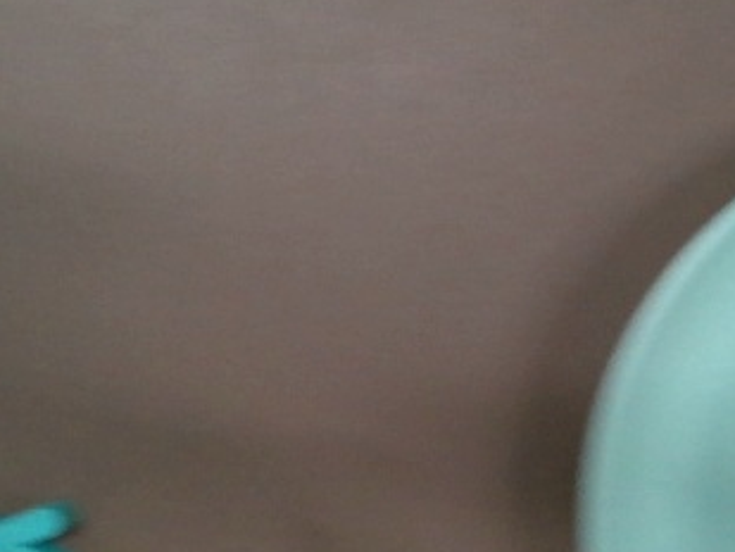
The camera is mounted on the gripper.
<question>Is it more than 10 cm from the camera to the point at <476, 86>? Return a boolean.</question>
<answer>True</answer>
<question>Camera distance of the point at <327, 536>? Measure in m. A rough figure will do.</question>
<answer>0.26 m</answer>
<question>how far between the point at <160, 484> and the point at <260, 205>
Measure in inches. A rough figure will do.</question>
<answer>3 in</answer>
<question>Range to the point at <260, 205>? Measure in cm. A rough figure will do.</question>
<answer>26 cm</answer>
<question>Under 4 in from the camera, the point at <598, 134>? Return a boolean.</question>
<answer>False</answer>
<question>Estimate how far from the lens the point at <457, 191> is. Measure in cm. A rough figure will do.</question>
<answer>25 cm</answer>
